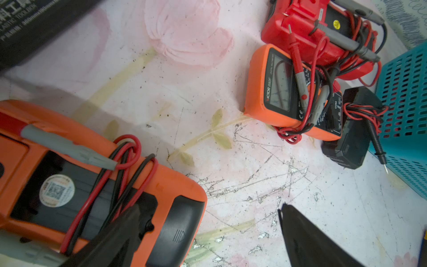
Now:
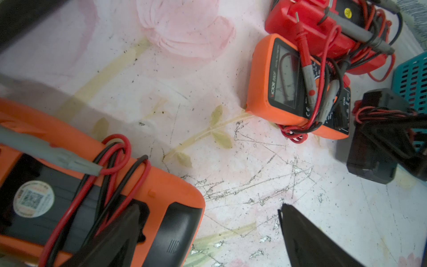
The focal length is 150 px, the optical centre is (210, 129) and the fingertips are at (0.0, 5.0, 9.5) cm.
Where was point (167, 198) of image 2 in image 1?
[173, 191]
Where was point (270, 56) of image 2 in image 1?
[265, 64]
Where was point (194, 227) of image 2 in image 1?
[197, 220]
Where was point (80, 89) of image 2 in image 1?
[94, 94]
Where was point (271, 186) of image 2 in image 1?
[269, 185]
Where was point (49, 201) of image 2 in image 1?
[70, 193]
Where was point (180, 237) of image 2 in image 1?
[185, 228]
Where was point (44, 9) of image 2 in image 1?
[64, 24]
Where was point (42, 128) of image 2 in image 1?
[64, 128]
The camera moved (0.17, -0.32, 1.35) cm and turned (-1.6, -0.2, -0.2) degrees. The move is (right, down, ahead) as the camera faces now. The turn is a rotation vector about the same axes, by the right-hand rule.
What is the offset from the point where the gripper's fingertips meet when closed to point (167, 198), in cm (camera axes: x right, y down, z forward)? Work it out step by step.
Same point in image 1: (173, 191)
Lens distortion: small
With the camera's turn undone = (173, 191) rotated by (1.6, 0.2, 0.2) degrees = (174, 186)
Parallax in y = 186 - 198 = -12 px
Pixels from centre = 186 - 129 = 57 px
Depth = (focal length * move down - pixels from centre * move ahead) / parallax = (150 * (-0.32) - 57 * 1.35) / (-12) = (-48 - 76.95) / (-12) = -124.95 / (-12) = 10.4 cm
Right of the camera ~ -3.0 cm
Down from the camera ~ 4.5 cm
Offset = (right, down, depth) - fingertips = (-3.0, 4.5, 10.4) - (0.0, 5.0, 9.5) = (-3.0, -0.5, 0.9) cm
Between the fingers? maybe
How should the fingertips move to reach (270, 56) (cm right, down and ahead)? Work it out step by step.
Same point in image 1: (265, 64)
Lens distortion: small
With the camera's turn undone = (265, 64) rotated by (1.6, 0.2, 0.2) degrees = (267, 59)
Parallax in x = 267 - 270 = -3 px, too small to triangulate
Depth ~ 15.0 cm
Right of the camera ~ 6.0 cm
Down from the camera ~ -6.8 cm
Offset = (right, down, depth) - fingertips = (6.0, -6.8, 15.0) - (0.0, 5.0, 9.5) = (6.0, -11.8, 5.5) cm
Between the fingers? no
